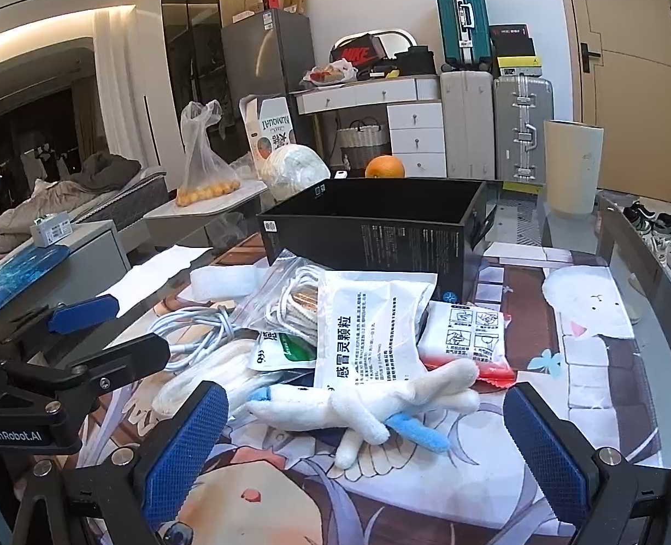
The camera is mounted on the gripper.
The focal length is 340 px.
i need the depth for the surface at <251, 522>
(Unit: millimetres)
124 millimeters
Check if the surface at <235, 143> is closer to camera than the surface at <628, 309>.
no
How far is the surface at <267, 175> from where the picture was taken (millimetres)?
605 millimeters
The surface at <92, 357> and the surface at <251, 158>: which is further from the camera?
the surface at <251, 158>
Where along the depth axis is the surface at <107, 353>, counting from the camera (millimetres)?
123 millimeters
